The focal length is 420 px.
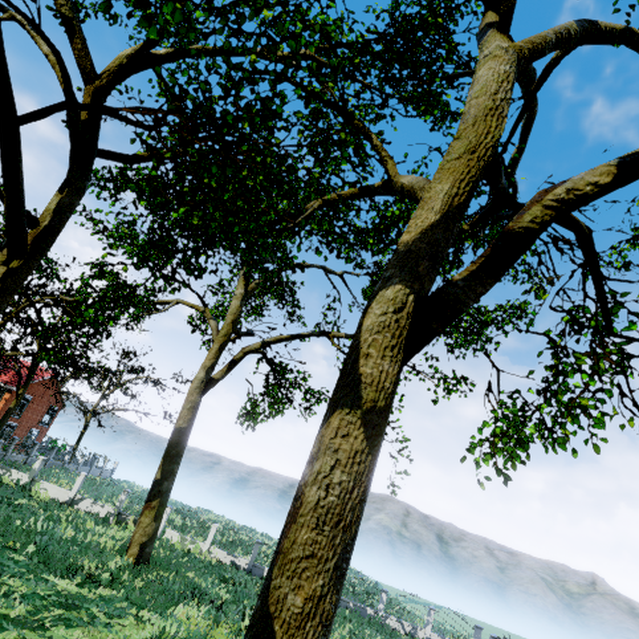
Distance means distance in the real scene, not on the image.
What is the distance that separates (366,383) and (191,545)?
28.5m

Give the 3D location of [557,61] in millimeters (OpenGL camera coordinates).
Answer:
(5364, 5774, -9735)

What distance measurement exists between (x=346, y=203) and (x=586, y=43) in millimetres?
5717

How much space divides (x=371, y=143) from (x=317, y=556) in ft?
26.9

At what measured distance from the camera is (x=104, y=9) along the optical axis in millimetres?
4743

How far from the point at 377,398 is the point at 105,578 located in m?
17.3

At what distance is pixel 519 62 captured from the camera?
7152 mm

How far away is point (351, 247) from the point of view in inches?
435

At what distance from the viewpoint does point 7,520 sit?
18.9 metres

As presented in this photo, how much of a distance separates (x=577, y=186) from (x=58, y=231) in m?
10.7

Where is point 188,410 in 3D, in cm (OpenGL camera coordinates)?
(-697, -491, -2261)

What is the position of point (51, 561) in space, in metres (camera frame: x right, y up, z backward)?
(-10.39, -9.41, -16.17)

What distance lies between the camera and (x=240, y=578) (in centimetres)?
2503

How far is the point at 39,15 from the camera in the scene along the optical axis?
1049cm

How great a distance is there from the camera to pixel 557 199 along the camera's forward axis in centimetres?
543

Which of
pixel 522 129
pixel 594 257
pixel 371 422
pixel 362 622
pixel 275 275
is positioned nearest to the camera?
pixel 371 422

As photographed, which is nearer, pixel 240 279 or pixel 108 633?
pixel 108 633

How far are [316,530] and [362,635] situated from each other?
23027 millimetres

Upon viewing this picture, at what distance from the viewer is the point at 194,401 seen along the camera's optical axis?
22846 mm

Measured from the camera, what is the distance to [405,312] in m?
5.05

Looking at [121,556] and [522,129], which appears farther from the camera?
[121,556]

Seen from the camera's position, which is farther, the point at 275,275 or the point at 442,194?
the point at 275,275

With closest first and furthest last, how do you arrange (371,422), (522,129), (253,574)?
(371,422), (522,129), (253,574)
